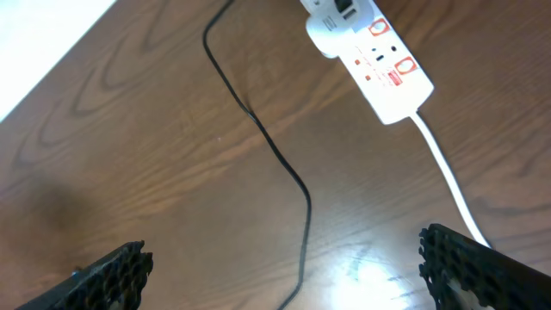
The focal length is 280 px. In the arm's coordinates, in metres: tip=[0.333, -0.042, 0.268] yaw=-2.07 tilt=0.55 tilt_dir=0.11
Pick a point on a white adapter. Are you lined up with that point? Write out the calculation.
White adapter: at (353, 34)
Spot straight below the gripper: (346, 183)
Gap right in the image ≈ 0.013 m
Gap up in the image ≈ 0.164 m
Image right, in the arm's axes = (cos(yaw), sin(yaw)) = (cos(-2.07), sin(-2.07)) = (-0.479, -0.878)
Image up, in the arm's axes = (-sin(yaw), cos(yaw)) = (0.878, -0.479)
Move = gap right × image right + gap up × image up = 0.013 × (-0.479, -0.878) + 0.164 × (0.878, -0.479) = (0.138, -0.090) m
New position = tip + move = (0.333, -0.042) + (0.138, -0.090) = (0.471, -0.132) m
Distance to move = √(0.138² + (-0.090)²) = 0.165 m
Lined up (within 0.02 m)? 0.165 ≥ 0.02, so no
